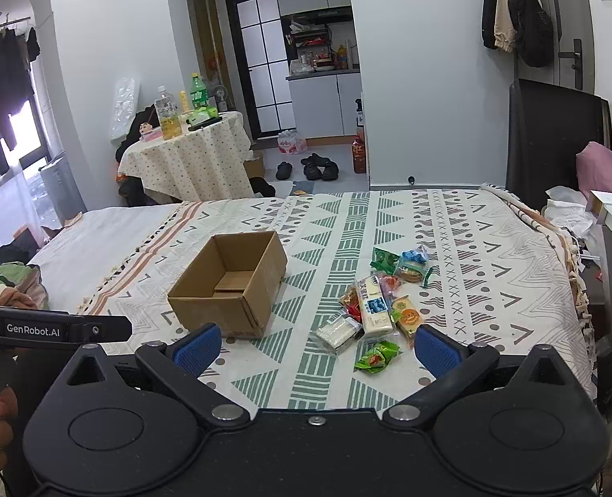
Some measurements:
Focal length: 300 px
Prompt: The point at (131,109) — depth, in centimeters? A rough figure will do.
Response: Approx. 162 cm.

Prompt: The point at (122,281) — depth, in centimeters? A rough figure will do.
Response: Approx. 71 cm.

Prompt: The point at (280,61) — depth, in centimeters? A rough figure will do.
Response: Approx. 293 cm.

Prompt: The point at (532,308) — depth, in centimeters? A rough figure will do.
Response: Approx. 40 cm.

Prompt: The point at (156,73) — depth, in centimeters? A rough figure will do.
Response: Approx. 161 cm.

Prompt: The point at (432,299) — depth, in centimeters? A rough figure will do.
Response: Approx. 49 cm.

